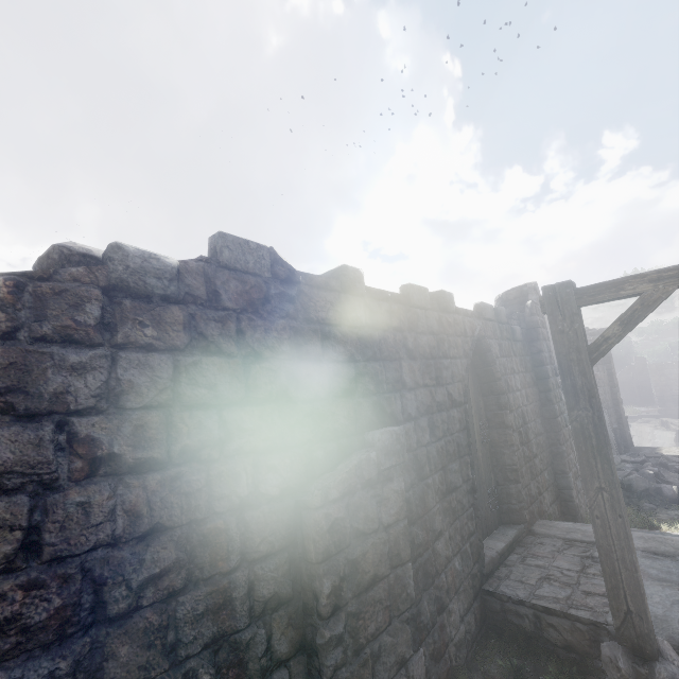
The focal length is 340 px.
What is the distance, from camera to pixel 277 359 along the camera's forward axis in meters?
3.27

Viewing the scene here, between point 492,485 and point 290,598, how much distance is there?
5598 mm

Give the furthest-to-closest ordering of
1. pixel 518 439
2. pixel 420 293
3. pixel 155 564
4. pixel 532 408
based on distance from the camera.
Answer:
pixel 532 408, pixel 518 439, pixel 420 293, pixel 155 564

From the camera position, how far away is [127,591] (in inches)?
83.0

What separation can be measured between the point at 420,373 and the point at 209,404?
10.8 feet

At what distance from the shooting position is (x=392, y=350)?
4.63 meters

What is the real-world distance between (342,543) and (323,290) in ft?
8.38

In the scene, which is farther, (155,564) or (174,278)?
(174,278)

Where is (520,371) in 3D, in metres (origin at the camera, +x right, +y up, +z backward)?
(4.64, -0.83, -8.71)

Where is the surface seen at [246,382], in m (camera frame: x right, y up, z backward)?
(-0.81, -0.38, -2.98)

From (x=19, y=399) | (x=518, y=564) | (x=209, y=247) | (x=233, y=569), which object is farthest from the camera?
(x=518, y=564)

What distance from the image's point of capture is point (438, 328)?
5.72m

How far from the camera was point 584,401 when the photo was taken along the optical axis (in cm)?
347

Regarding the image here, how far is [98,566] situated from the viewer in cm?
203

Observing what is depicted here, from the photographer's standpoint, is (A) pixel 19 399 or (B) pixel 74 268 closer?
(A) pixel 19 399

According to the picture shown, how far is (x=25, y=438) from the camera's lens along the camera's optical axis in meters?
1.91

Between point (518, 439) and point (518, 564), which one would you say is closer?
point (518, 564)

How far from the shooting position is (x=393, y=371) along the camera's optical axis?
456cm

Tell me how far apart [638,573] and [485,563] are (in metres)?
3.11

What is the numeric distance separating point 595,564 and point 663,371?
48816 mm

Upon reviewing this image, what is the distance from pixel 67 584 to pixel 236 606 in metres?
1.17

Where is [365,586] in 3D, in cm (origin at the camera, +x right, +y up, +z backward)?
(25, -233, -321)

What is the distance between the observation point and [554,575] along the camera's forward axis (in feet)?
18.4
